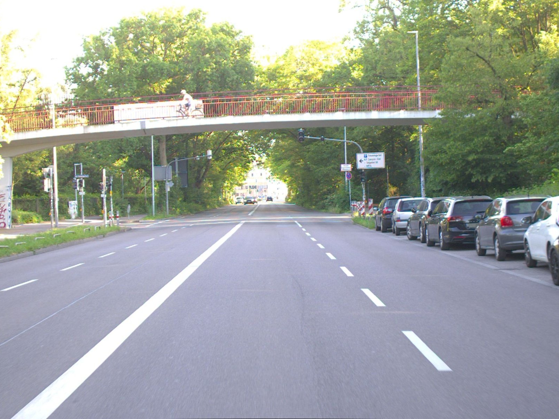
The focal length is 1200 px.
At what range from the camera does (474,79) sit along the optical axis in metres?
54.0

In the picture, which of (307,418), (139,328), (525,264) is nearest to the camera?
(307,418)

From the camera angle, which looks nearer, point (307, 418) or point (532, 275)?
point (307, 418)

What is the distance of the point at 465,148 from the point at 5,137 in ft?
67.8

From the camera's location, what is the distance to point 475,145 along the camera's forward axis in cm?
5455

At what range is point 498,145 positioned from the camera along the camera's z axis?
5788cm

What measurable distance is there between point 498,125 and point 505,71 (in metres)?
3.16

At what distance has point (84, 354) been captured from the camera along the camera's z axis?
1132cm

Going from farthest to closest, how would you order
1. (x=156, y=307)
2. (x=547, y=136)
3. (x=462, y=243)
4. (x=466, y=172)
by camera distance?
(x=466, y=172), (x=547, y=136), (x=462, y=243), (x=156, y=307)

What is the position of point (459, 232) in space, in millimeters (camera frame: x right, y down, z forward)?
(4902, 606, 32711)

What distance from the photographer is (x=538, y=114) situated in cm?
5432

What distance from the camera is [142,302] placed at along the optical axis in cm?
1669

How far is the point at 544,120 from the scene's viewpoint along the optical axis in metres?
50.5

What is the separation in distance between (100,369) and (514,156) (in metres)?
45.3

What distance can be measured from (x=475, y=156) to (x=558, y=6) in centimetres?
2151

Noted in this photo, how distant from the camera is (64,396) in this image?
8.98 meters

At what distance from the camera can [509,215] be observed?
89.0 feet

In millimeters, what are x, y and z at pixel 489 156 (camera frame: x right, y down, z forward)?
(9427, -2362, 53666)

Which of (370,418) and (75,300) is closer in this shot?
(370,418)

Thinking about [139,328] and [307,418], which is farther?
[139,328]

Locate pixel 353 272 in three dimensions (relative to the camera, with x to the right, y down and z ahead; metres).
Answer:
(1.43, 1.22, 23.11)

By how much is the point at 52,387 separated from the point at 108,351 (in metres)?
1.98

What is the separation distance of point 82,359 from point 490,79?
148 feet
